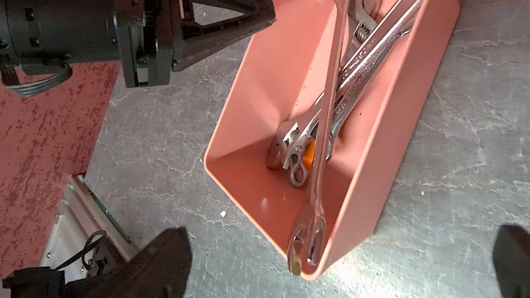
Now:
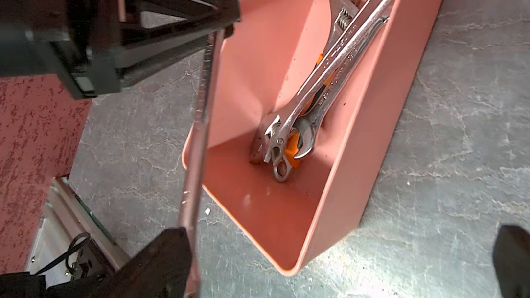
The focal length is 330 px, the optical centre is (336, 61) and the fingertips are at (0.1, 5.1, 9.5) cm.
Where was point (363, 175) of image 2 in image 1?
[380, 184]
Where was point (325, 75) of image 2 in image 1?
[344, 86]
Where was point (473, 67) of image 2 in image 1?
[488, 82]
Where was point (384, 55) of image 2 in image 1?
[404, 69]
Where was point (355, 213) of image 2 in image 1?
[370, 220]
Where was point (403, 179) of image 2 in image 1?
[417, 189]
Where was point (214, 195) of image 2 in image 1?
[234, 198]
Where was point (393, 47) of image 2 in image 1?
[413, 61]
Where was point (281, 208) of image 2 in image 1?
[297, 213]
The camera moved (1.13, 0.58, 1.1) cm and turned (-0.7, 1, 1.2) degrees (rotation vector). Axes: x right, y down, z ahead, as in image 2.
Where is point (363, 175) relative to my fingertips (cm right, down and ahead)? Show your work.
In image 1: (380, 184)
Lens distortion: small, but non-square pixels can throw off triangulation
Depth ≈ 25.3 cm
Right of the camera ≈ 2.0 cm
Down from the camera ≈ 8.2 cm
From the fingertips = (right, down, depth) - fingertips = (2.0, 8.2, 25.3) - (0.1, 5.1, 9.5) = (1.9, 3.1, 15.8) cm
Between the fingers? no
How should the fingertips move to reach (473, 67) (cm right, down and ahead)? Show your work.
In image 1: (488, 82)
Lens distortion: small
Corrected for the turn = (488, 82) rotated by (0.7, -1, -1.2) degrees = (481, 75)
Disparity in x = 481 - 473 = 8 px, too small to triangulate
Depth ≈ 25.8 cm
Right of the camera = (x - centre x) × depth / focal length = (473 - 336) × 25.8 / 330 = 10.7 cm
Down from the camera = (y - centre y) × depth / focal length = (67 - 61) × 25.8 / 330 = 0.5 cm
From the fingertips = (right, down, depth) - fingertips = (10.7, 0.5, 25.8) - (0.1, 5.1, 9.5) = (10.6, -4.6, 16.3) cm
Between the fingers? no
